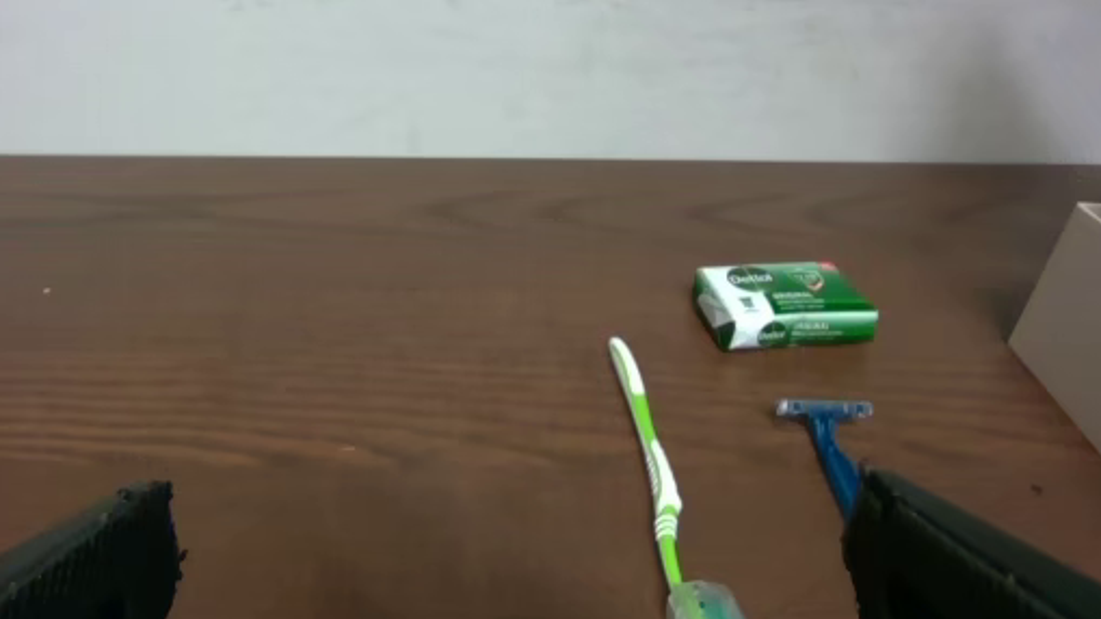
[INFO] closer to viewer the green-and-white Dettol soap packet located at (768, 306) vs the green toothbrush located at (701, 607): the green toothbrush
